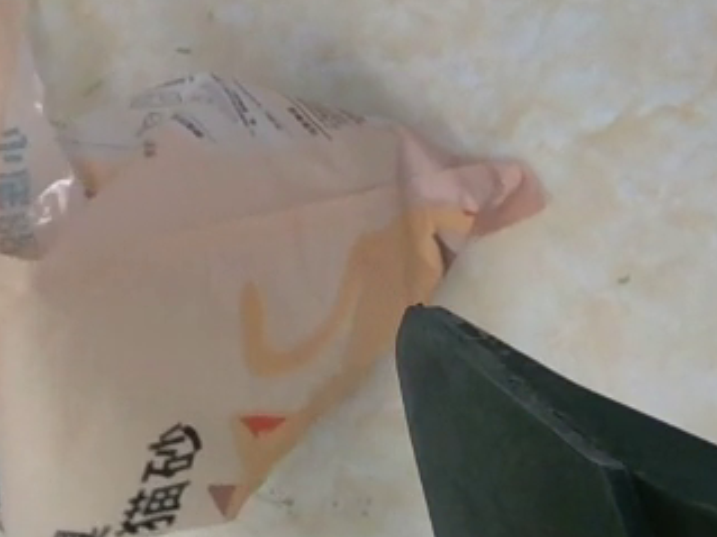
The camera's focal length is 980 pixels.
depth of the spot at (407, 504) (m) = 0.51
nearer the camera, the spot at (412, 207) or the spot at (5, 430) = spot at (5, 430)
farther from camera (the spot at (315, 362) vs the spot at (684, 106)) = spot at (684, 106)
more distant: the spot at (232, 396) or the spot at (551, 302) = spot at (551, 302)
